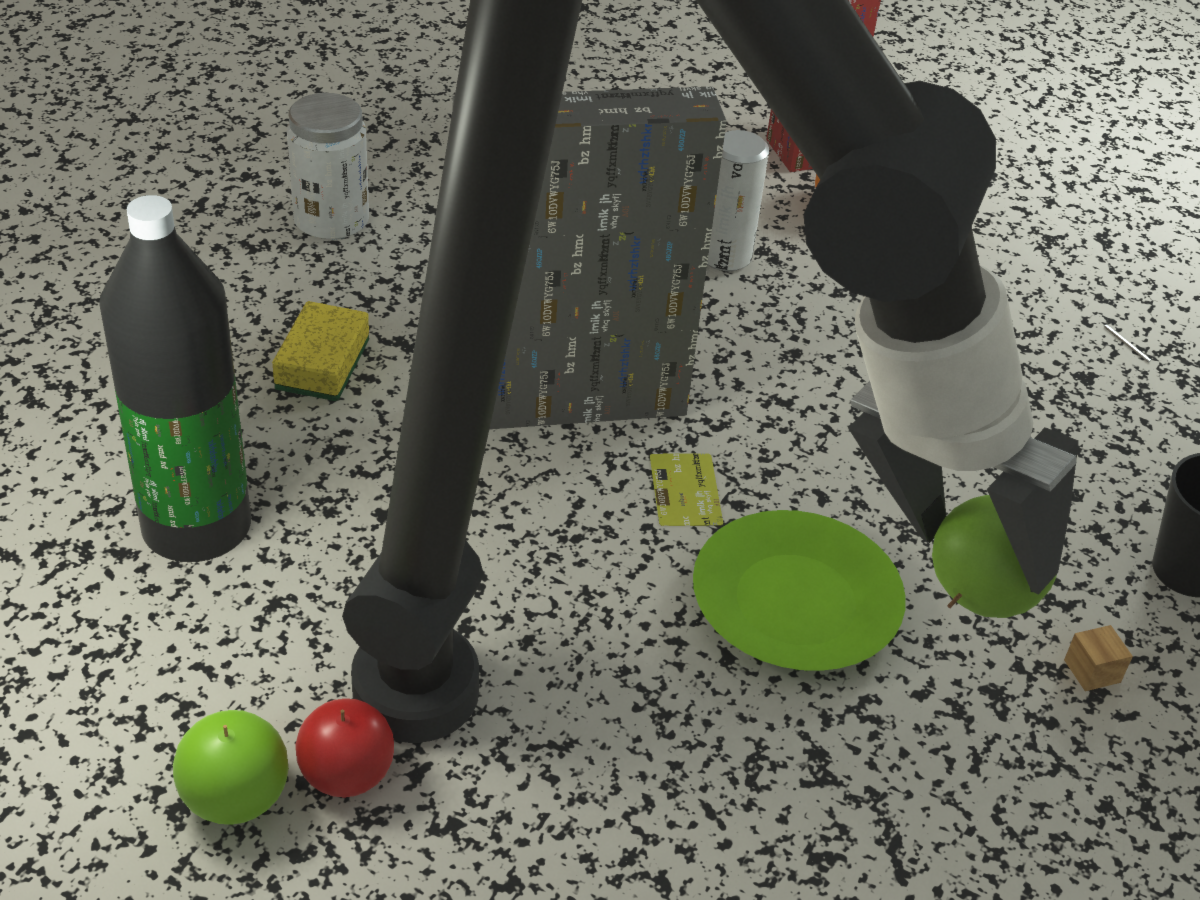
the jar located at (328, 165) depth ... 1.6 meters
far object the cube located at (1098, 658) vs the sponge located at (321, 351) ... the sponge
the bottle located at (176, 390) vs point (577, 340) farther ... point (577, 340)
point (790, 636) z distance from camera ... 1.3 meters
